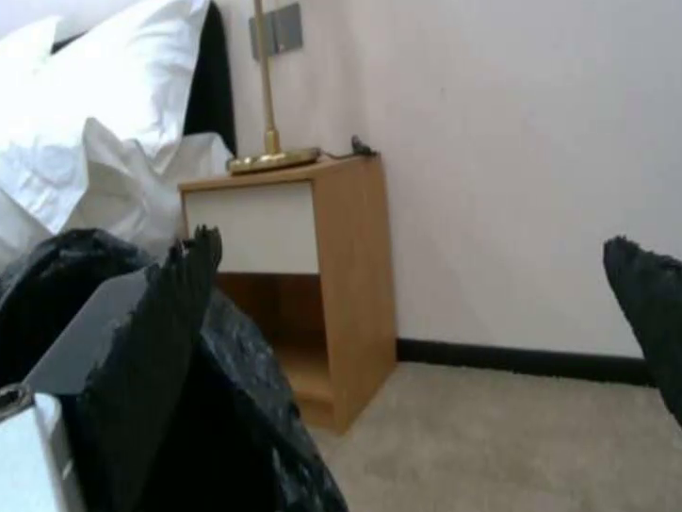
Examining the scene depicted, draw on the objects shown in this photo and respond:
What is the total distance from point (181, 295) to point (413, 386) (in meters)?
1.085

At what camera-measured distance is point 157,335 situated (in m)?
0.095

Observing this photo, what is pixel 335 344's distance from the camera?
0.999 meters

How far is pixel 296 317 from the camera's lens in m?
1.421

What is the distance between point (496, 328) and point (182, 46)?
1.042 metres

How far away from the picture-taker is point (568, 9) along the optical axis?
3.053 ft

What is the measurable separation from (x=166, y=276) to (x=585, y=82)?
1.043 m

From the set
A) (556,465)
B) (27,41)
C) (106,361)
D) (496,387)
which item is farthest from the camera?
(27,41)

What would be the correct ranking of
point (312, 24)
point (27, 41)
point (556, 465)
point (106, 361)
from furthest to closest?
1. point (27, 41)
2. point (312, 24)
3. point (556, 465)
4. point (106, 361)

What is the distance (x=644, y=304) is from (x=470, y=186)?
3.443 ft

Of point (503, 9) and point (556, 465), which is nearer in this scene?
point (556, 465)

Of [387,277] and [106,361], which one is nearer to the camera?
[106,361]

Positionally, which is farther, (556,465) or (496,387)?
(496,387)

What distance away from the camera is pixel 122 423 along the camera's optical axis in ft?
0.266

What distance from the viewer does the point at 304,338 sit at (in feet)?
4.412

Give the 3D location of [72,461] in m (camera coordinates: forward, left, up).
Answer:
(0.072, 0.040, -0.023)

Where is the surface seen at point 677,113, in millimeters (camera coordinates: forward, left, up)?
(857, -670, 212)

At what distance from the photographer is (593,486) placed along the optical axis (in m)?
0.751

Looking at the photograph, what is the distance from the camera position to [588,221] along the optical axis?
38.45 inches

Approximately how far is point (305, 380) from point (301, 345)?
0.646 feet

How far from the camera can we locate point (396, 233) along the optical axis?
48.64 inches

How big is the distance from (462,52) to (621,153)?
0.390 m

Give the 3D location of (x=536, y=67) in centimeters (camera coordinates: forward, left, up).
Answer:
(98.3, -43.6, 31.5)
